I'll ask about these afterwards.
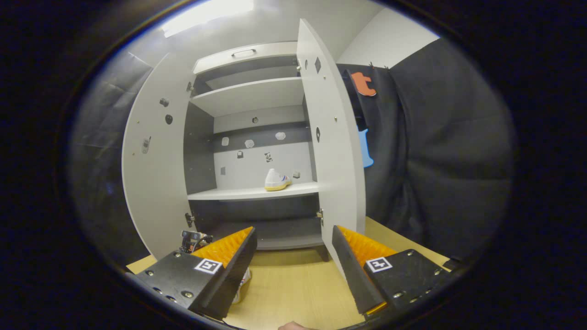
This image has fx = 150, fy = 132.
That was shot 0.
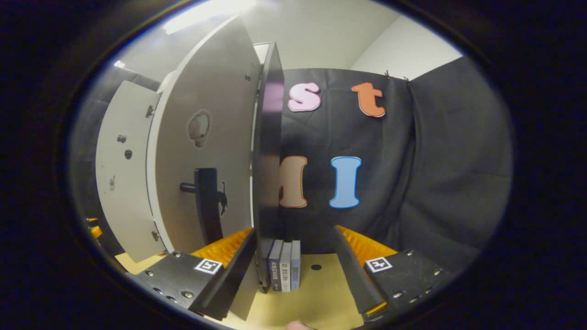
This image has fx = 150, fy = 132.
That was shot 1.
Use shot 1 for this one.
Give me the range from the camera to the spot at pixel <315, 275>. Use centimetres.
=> The z-distance from the camera to the spot at pixel <315, 275> is 55.5 centimeters.
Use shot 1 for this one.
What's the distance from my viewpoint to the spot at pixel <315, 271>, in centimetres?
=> The camera is separated from the spot at pixel <315, 271> by 58.9 centimeters.
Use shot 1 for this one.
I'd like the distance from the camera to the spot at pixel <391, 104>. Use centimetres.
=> The spot at pixel <391, 104> is at a depth of 66.7 centimeters.
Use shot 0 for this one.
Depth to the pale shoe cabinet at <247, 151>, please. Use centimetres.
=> Seen from the camera, the pale shoe cabinet at <247, 151> lies at a depth of 73.5 centimeters.
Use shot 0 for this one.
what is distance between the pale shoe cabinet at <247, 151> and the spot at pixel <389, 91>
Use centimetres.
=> The direct distance between the pale shoe cabinet at <247, 151> and the spot at pixel <389, 91> works out to 115.8 centimeters.
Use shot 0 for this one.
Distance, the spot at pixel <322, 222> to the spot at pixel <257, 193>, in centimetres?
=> The Euclidean distance from the spot at pixel <322, 222> to the spot at pixel <257, 193> measures 22.8 centimeters.
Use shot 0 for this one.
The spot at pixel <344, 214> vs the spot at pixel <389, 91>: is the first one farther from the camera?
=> Nope.
